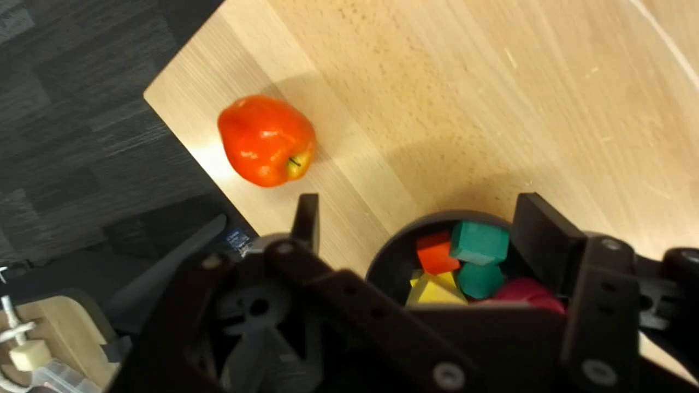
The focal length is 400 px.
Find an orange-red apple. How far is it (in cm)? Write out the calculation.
Pixel: (268, 141)
Opposite edges: (254, 95), (283, 183)
Size in the image = sqrt((283 - 254)^2 + (183 - 95)^2) = 93 px
Actual size ≈ 7.8 cm
Distance from the camera = focal length * actual size / size in the image = 400 * 7.8 / 93 = 33.5 cm
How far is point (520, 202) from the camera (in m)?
0.160
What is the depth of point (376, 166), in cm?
38.1
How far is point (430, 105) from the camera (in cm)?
35.1
